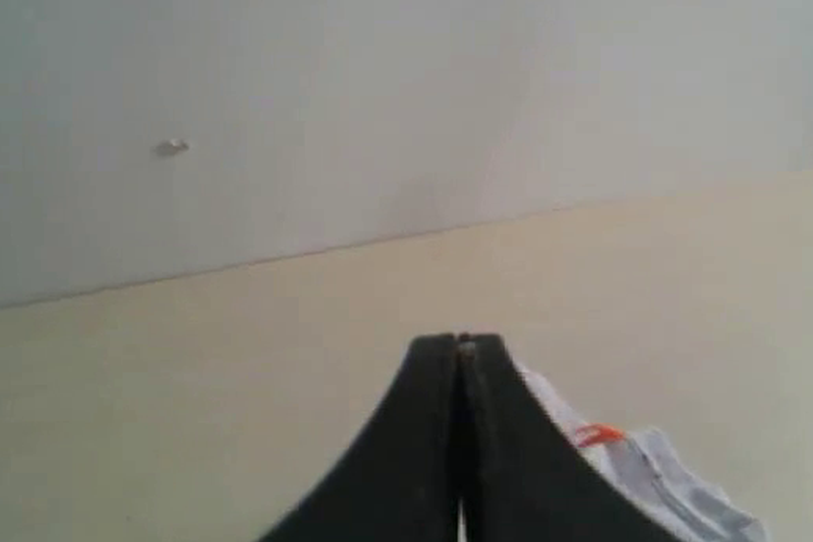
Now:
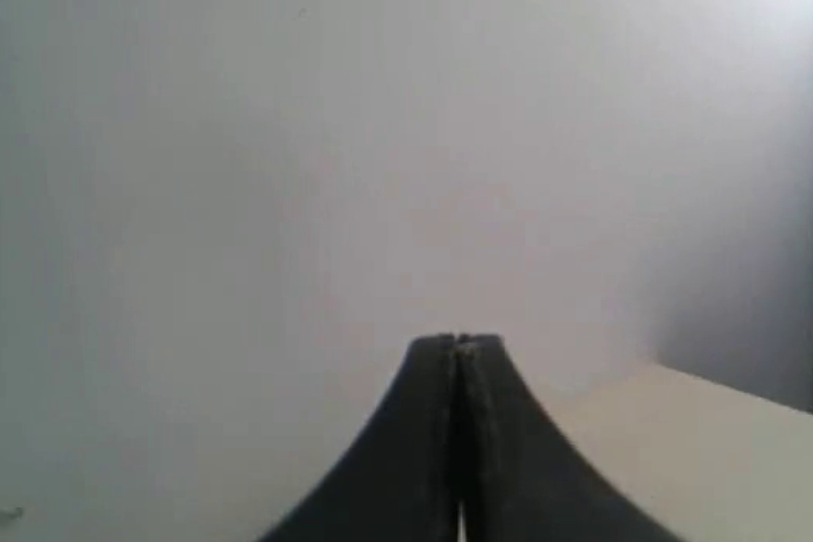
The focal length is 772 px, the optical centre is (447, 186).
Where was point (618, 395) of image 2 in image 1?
[802, 187]
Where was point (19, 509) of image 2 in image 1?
[187, 145]
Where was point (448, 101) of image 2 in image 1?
out of view
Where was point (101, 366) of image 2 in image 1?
[281, 19]
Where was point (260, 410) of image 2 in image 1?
[430, 108]
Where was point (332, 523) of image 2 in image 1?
on the gripper
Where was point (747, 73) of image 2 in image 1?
out of view
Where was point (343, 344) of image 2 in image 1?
[530, 60]
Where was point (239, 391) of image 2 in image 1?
[414, 83]
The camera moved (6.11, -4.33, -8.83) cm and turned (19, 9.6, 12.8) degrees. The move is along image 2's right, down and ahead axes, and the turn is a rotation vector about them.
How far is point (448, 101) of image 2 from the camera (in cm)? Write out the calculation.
Same point in image 1: out of view, so can't triangulate
Depth by eye: about 83.0 cm
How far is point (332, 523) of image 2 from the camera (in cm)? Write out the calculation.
Same point in image 1: it moves with the camera, so can't triangulate
Depth by eye: about 7.0 cm
